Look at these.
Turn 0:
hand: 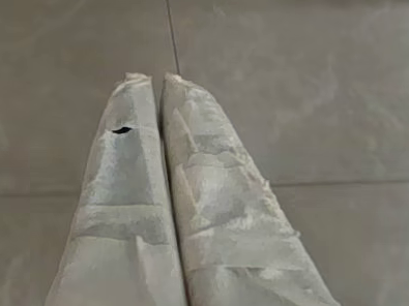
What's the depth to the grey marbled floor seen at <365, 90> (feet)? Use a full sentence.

The z-distance from the camera to the grey marbled floor seen at <365, 90> is 4.3 feet.

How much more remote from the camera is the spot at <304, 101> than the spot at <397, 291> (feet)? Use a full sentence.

Relative to the camera, the spot at <304, 101> is deeper than the spot at <397, 291> by 0.9 feet.

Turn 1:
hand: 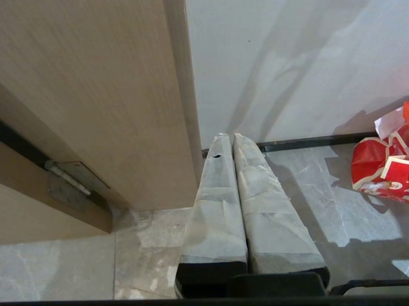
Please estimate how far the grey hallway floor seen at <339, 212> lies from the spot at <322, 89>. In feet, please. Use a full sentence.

The vector from the grey hallway floor seen at <339, 212> to the spot at <322, 89> has a length of 1.2 feet.

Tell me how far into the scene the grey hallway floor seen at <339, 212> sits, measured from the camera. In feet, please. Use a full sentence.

The camera sees the grey hallway floor seen at <339, 212> at a depth of 2.5 feet.

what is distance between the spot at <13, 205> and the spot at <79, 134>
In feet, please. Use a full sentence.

Between the spot at <13, 205> and the spot at <79, 134>, the distance is 0.7 feet.

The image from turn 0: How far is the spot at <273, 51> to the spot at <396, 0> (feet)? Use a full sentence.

From the spot at <273, 51> to the spot at <396, 0> it is 1.1 feet.

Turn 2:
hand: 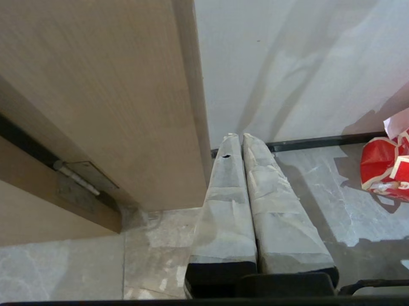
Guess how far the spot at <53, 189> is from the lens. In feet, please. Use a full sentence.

Seen from the camera, the spot at <53, 189> lies at a depth of 1.6 feet.

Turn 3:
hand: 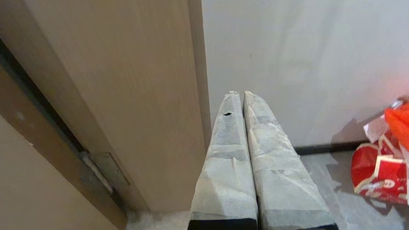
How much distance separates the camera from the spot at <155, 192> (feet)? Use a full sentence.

From where the picture was taken, the spot at <155, 192> is about 2.3 feet away.

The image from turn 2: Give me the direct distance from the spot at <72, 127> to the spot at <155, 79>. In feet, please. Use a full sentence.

Between the spot at <72, 127> and the spot at <155, 79>, the distance is 0.5 feet.

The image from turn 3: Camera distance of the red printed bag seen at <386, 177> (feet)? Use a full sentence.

Looking through the camera, the red printed bag seen at <386, 177> is about 2.2 feet away.

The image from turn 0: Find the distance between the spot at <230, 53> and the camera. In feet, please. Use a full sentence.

Seen from the camera, the spot at <230, 53> lies at a depth of 4.5 feet.

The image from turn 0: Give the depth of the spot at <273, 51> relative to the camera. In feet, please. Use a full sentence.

The distance between the lens and the spot at <273, 51> is 4.5 feet.

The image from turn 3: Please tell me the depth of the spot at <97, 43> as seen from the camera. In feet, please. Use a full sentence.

The z-distance from the camera to the spot at <97, 43> is 1.2 feet.

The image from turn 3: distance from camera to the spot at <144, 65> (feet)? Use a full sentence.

The spot at <144, 65> sits 1.3 feet from the camera.

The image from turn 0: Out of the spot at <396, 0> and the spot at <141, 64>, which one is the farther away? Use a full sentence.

Measured from the camera, the farther of the spot at <396, 0> and the spot at <141, 64> is the spot at <396, 0>.

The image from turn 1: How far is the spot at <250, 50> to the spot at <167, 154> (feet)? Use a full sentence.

In the real scene, the spot at <250, 50> and the spot at <167, 154> are separated by 0.8 feet, point to point.

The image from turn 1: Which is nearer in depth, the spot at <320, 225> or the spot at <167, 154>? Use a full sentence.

Looking at the spot at <320, 225> and the spot at <167, 154>, what sits nearer the lens is the spot at <167, 154>.

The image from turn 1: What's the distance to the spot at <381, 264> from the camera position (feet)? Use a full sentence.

The estimated depth of the spot at <381, 264> from the camera is 2.3 feet.

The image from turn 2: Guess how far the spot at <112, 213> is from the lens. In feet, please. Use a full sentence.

Along the camera's viewing axis, the spot at <112, 213> is 2.4 feet out.

